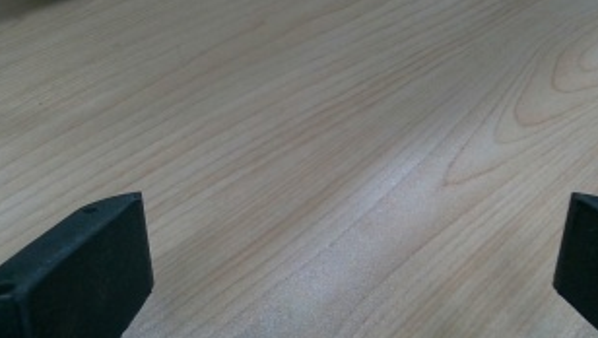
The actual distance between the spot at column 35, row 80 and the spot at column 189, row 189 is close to 10 cm.
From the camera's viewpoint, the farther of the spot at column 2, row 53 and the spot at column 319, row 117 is the spot at column 2, row 53.
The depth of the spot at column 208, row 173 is 15 cm.
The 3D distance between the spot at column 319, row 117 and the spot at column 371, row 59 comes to 4 cm.
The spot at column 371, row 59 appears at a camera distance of 19 cm.
